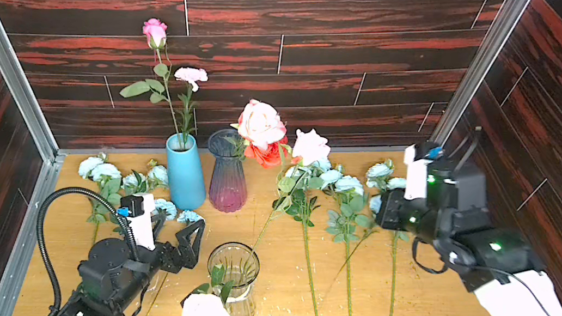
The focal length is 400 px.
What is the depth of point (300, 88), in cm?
106.4
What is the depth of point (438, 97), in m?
1.104
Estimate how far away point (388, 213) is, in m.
0.640
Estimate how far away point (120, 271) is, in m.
0.559
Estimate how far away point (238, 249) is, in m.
0.781
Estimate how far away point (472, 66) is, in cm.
101.5
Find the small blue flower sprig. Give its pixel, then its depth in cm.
(112, 184), 109.3 cm
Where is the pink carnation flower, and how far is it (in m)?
(194, 75), 0.904 m
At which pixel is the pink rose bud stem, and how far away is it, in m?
(155, 30), 0.861 m
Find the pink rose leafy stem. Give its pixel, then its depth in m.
(257, 121), 0.672 m
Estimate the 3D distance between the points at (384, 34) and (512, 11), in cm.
27.4
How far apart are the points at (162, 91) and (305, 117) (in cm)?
43.8
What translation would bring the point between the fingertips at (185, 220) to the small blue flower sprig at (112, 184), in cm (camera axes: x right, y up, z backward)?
-23.1, 7.1, -34.7
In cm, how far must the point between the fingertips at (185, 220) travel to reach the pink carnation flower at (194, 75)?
35.4
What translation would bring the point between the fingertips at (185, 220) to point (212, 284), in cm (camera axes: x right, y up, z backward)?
5.2, -8.4, 14.1
